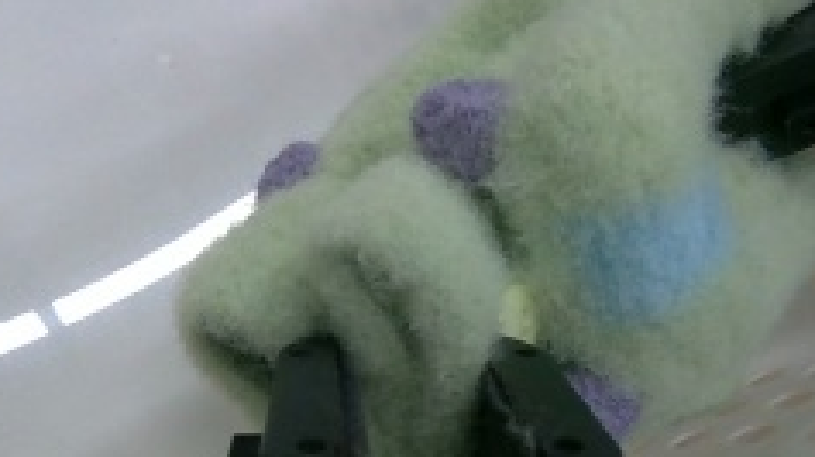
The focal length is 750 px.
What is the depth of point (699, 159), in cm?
9.4
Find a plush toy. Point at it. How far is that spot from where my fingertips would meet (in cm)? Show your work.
Where the fingertips would meet: at (411, 390), depth ≈ 11.4 cm
Plush toy: at (520, 197), depth ≈ 9.7 cm
Ahead = object depth - fingertip depth = 9.7 - 11.4 = -1.7 cm
Right of the fingertips ≈ 1.3 cm
Down from the fingertips ≈ -2.6 cm
Distance = sqrt(ahead^2 + right^2 + down^2) = sqrt((-1.7)^2 + 1.3^2 + (-2.6)^2) = 3.4 cm
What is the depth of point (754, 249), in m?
0.102
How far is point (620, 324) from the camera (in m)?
0.099
